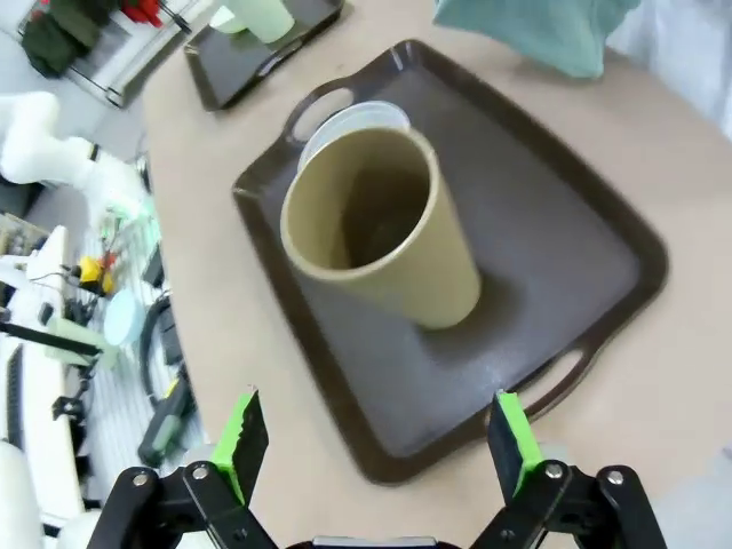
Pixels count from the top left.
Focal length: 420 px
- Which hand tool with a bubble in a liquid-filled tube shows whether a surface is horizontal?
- A spirit level
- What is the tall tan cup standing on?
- A dark brown tray
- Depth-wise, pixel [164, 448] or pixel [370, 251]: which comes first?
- pixel [370, 251]
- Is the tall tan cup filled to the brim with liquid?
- No, it isn't filled to the brim.
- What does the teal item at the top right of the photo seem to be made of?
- Cloth or fabric
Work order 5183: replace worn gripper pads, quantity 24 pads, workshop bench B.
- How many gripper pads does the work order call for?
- The work order calls for 24 pads.
